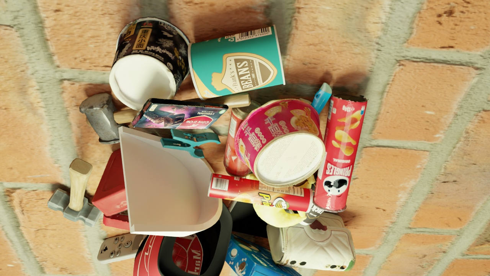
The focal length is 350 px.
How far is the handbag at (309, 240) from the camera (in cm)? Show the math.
Edges: (268, 241), (353, 242)
Real size across the view ≈ 21.2 cm
Apparent size = √((353 − 268)² + (242 − 241)²) = 85 px
Distance from the camera = focal length × real size / apparent size = 350 × 21.2 / 85 = 87.3 cm
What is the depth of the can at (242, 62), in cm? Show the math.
Edges: (189, 71), (280, 54)
Real size across the view ≈ 15.6 cm
Apparent size = √((280 − 189)² + (71 − 54)²) = 93 px
Distance from the camera = focal length × real size / apparent size = 350 × 15.6 / 93 = 58.7 cm
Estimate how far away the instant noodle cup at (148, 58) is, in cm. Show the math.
Edges: (140, 18), (139, 110)
Real size across the view ≈ 15.5 cm
Apparent size = √((140 − 139)² + (110 − 18)²) = 92 px
Distance from the camera = focal length × real size / apparent size = 350 × 15.5 / 92 = 59.0 cm
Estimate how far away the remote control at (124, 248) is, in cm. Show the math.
Edges: (100, 246), (146, 236)
Real size across the view ≈ 12.7 cm
Apparent size = √((146 − 100)² + (246 − 236)²) = 47 px
Distance from the camera = focal length × real size / apparent size = 350 × 12.7 / 47 = 94.6 cm
